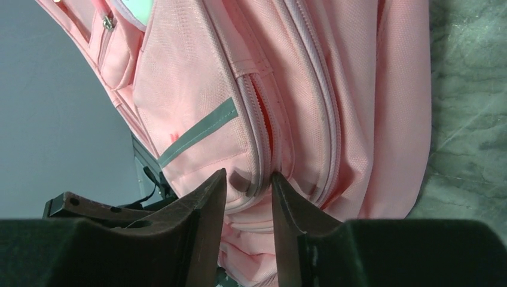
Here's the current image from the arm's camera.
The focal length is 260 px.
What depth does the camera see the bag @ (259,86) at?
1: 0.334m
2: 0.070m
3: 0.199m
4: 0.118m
4
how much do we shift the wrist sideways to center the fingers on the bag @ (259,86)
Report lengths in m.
0.006m to the right.
